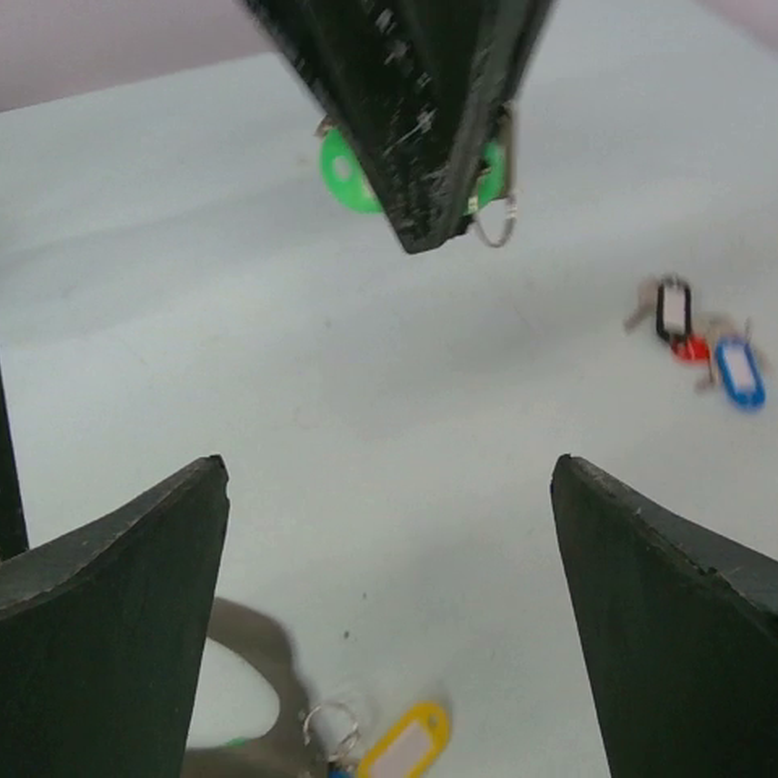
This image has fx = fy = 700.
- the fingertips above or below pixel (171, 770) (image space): Above.
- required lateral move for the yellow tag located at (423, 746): Right.
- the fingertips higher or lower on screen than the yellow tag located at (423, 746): Higher.
